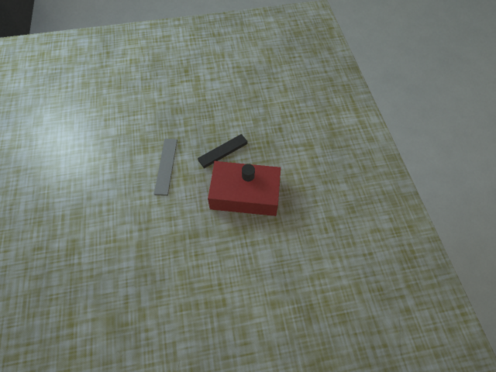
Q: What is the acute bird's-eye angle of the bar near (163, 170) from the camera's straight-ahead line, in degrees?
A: 2
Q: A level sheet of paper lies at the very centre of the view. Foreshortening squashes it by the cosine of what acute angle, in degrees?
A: 29
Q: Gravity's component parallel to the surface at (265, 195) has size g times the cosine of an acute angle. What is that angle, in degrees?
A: 90
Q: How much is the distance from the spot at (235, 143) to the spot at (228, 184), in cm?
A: 7.2
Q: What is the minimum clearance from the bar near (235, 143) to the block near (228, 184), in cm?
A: 1.3
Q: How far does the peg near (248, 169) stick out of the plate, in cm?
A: 1.4
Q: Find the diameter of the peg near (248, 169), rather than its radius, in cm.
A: 1.4
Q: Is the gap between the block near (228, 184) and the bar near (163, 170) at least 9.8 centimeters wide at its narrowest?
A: No
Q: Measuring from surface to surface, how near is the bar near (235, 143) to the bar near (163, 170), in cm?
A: 2.9
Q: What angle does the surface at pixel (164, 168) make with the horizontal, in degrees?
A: 0
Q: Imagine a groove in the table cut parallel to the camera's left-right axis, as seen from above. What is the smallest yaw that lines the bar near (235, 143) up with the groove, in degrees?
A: 35
